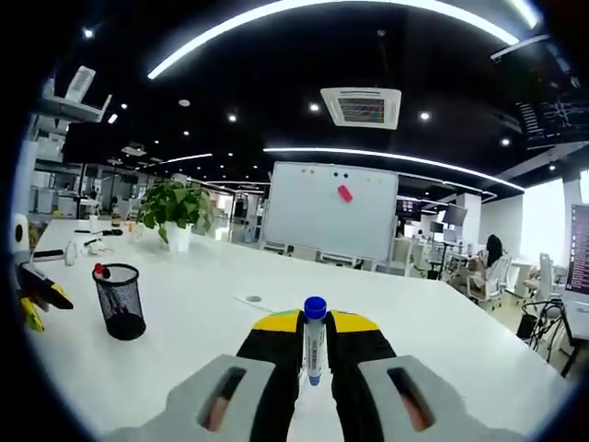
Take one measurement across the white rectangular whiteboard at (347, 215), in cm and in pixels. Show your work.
Real size: about 93.4 cm
Edges: (266, 200), (396, 224)
Size in pixels = sqrt((396 - 266)^2 + (224 - 200)^2) = 132 px
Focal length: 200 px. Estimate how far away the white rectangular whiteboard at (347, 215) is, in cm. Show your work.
Depth = focal length * real size / size in pixels = 200 * 93.4 / 132 = 141.5 cm
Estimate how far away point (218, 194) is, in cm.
463.4
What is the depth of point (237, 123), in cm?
323.9
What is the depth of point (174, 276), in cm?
45.8
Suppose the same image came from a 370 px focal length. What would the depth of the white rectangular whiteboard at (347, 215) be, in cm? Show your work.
Depth = focal length * real size / size in pixels = 370 * 93.4 / 132 = 261.8 cm
